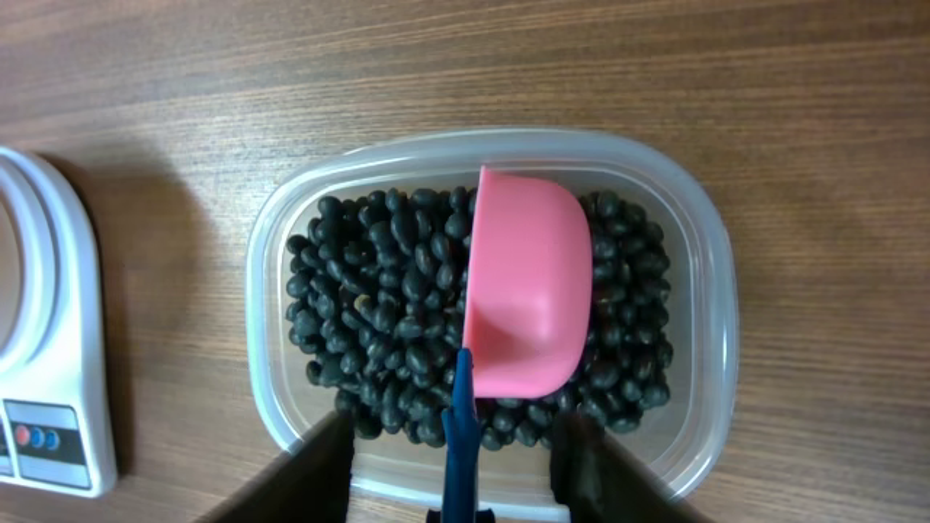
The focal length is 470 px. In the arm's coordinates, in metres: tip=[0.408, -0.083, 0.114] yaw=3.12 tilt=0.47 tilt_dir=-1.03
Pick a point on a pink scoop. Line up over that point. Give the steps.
Pink scoop: at (528, 307)
Where the gripper would land: (496, 382)
Gap right in the image ≈ 0.010 m
Gap up in the image ≈ 0.022 m
Image right, in the arm's axes = (cos(yaw), sin(yaw)) = (cos(3.12), sin(3.12)) = (-1.000, 0.022)
Image up, in the arm's axes = (-sin(yaw), cos(yaw)) = (-0.022, -1.000)
Move = gap right × image right + gap up × image up = 0.010 × (-1.000, 0.022) + 0.022 × (-0.022, -1.000) = (-0.010, -0.022) m
Goal = tip + move = (0.408, -0.083) + (-0.010, -0.022) = (0.398, -0.105) m
Distance to move = √((-0.010)² + (-0.022)²) = 0.024 m
Lined up before the move (within 0.02 m)? 0.024 ≥ 0.02, so no
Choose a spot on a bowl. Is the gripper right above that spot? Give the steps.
Bowl: at (589, 160)
Where the gripper would land: (496, 382)
Gap right in the image ≈ 0.025 m
Gap up in the image ≈ 0.063 m
Image right, in the arm's axes = (cos(yaw), sin(yaw)) = (cos(3.12), sin(3.12)) = (-1.000, 0.022)
Image up, in the arm's axes = (-sin(yaw), cos(yaw)) = (-0.022, -1.000)
Move = gap right × image right + gap up × image up = 0.025 × (-1.000, 0.022) + 0.063 × (-0.022, -1.000) = (-0.026, -0.062) m
Goal = tip + move = (0.408, -0.083) + (-0.026, -0.062) = (0.382, -0.145) m
Distance to move = √((-0.026)² + (-0.062)²) = 0.067 m
Lined up (within 0.02 m)? 0.067 ≥ 0.02, so no
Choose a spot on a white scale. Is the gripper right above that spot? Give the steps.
White scale: at (55, 440)
Where the gripper would land: (496, 382)
Gap right in the image ≈ -0.293 m
Gap up in the image ≈ -0.083 m
Image right, in the arm's axes = (cos(yaw), sin(yaw)) = (cos(3.12), sin(3.12)) = (-1.000, 0.022)
Image up, in the arm's axes = (-sin(yaw), cos(yaw)) = (-0.022, -1.000)
Move = gap right × image right + gap up × image up = -0.293 × (-1.000, 0.022) + (-0.083) × (-0.022, -1.000) = (0.295, 0.077) m
Goal = tip + move = (0.408, -0.083) + (0.295, 0.077) = (0.703, -0.006) m
Distance to move = √(0.295² + 0.077²) = 0.305 m
Lined up (within 0.02 m)? 0.305 ≥ 0.02, so no
